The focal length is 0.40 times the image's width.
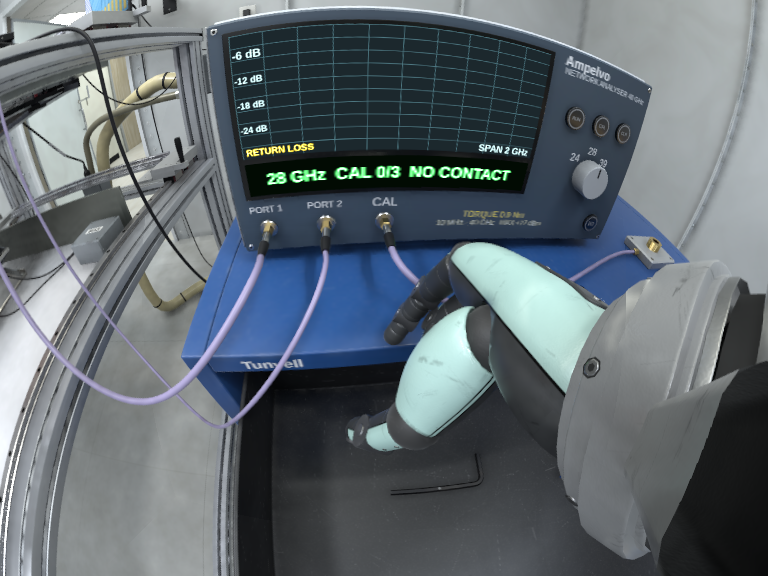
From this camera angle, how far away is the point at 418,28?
15.4 centimetres

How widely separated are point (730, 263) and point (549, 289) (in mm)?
1413

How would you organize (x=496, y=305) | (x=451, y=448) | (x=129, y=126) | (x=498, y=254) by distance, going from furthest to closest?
(x=129, y=126) > (x=451, y=448) > (x=498, y=254) > (x=496, y=305)

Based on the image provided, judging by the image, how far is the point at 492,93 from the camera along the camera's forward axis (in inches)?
7.51

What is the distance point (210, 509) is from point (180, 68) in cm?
130.1

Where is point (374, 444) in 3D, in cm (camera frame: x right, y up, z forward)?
(-0.4, -6.8, 12.2)

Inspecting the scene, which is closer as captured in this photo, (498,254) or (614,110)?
(498,254)

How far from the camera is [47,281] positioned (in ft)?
1.227

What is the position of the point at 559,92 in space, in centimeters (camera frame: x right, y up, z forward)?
(14.6, 16.2, 19.1)

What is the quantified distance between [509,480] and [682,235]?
139.0cm

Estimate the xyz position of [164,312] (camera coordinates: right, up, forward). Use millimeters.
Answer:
(-1126, -126, 1303)

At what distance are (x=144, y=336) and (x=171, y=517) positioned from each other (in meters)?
0.882

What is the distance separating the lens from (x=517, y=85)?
0.186 metres

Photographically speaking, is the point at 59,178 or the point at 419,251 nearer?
the point at 419,251

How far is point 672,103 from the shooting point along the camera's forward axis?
0.751 m

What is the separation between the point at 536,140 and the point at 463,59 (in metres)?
0.095

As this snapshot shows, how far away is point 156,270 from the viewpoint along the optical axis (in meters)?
1.534

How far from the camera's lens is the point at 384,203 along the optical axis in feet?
0.825

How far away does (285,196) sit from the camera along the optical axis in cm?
23.1

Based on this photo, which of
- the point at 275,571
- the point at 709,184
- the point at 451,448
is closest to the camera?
the point at 275,571

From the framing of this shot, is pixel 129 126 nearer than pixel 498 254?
No

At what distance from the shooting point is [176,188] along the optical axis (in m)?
0.584

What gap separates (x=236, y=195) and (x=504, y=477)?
0.367 metres
